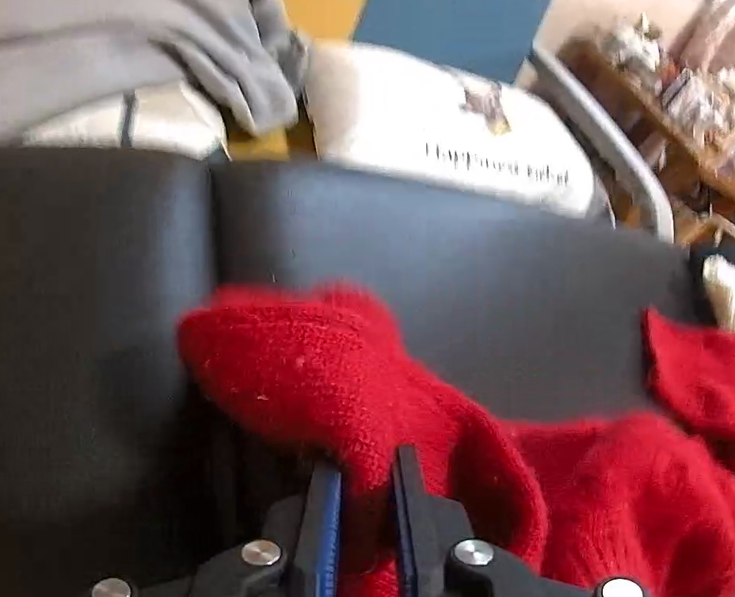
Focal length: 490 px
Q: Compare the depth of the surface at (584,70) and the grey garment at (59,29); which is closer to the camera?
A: The grey garment at (59,29).
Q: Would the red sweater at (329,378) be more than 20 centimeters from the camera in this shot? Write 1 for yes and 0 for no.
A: 0
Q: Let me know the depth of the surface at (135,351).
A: 20.7 centimeters.
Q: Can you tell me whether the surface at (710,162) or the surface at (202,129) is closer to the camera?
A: The surface at (202,129).
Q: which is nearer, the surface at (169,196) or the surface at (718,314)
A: The surface at (169,196).
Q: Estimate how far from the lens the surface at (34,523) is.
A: 14.5 centimeters.
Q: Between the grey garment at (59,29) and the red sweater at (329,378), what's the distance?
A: 52.0 centimeters.
